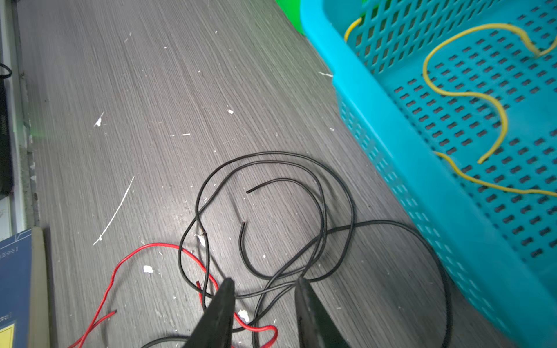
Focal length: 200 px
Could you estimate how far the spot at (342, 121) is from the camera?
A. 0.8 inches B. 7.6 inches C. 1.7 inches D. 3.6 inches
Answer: B
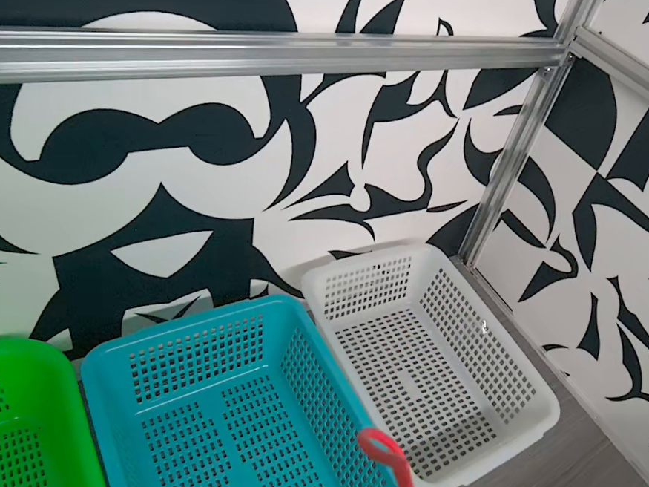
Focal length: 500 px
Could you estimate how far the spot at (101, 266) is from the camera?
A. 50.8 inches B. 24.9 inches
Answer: B
